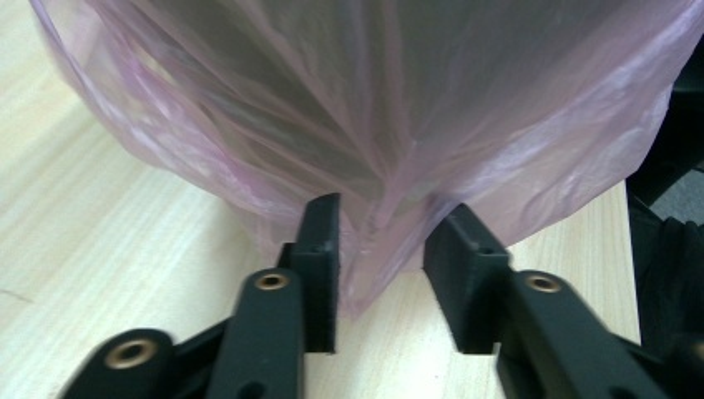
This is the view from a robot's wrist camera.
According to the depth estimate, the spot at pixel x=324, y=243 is 7.8 cm from the camera.
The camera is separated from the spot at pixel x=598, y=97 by 10.5 cm.
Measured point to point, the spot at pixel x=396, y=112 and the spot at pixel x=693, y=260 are 37.6 cm apart.
